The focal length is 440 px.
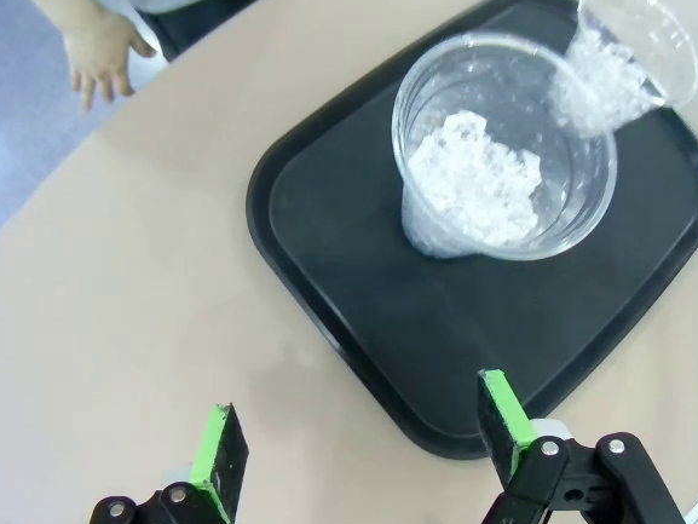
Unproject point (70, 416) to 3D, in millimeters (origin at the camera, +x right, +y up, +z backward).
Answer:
(-234, -130, -300)

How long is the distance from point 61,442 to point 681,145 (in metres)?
0.599

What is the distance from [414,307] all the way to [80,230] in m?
0.276

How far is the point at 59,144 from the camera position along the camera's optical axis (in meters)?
1.236

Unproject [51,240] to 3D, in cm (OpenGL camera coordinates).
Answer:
(-25.8, 1.9, -31.9)

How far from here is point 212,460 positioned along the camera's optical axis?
0.106 m

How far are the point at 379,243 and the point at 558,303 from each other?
137 millimetres

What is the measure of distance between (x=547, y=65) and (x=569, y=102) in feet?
0.061

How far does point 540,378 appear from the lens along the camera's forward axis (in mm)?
285

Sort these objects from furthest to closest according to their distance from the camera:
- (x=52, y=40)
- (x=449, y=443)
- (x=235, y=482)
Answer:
(x=52, y=40)
(x=449, y=443)
(x=235, y=482)

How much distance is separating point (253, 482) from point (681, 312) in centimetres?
36.5

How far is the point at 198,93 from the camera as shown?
324 mm

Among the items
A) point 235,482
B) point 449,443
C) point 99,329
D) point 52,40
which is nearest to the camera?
point 235,482

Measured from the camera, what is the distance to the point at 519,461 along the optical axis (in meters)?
0.092

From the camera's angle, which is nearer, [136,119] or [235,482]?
[235,482]

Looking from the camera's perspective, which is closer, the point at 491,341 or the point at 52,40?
the point at 491,341

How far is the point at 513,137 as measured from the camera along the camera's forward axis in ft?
0.654

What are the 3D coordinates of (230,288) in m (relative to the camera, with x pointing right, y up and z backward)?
(-0.085, -0.019, -0.305)

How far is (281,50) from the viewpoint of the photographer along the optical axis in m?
0.325

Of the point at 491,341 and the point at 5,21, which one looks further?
the point at 5,21

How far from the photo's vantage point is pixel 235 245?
308 mm

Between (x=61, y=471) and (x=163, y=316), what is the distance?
18.4 cm

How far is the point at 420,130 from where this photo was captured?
0.638 feet
